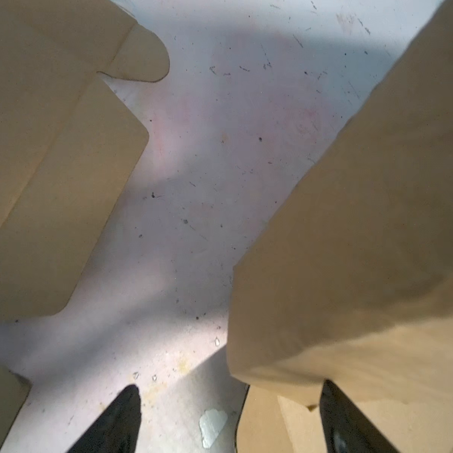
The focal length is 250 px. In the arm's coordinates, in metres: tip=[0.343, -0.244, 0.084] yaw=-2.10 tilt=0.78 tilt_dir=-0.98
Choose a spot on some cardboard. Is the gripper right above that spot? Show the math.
Cardboard: pixel (10, 142)
Going straight down, the gripper lands at: (179, 359)
Error right in the image ≈ -0.100 m
Error up in the image ≈ 0.114 m
Image right, in the arm's axes = (cos(yaw), sin(yaw)) = (cos(-2.10), sin(-2.10)) = (-0.505, -0.863)
Image up, in the arm's axes = (-sin(yaw), cos(yaw)) = (0.863, -0.505)
Move = error right * image right + error up * image up = -0.100 * (-0.505, -0.863) + 0.114 * (0.863, -0.505) = (0.149, 0.029) m
New position = tip + move = (0.343, -0.244) + (0.149, 0.029) = (0.492, -0.215) m
Distance to move = sqrt(0.149^2 + 0.029^2) = 0.152 m
Lined up (within 0.02 m)? 0.152 >= 0.02, so no
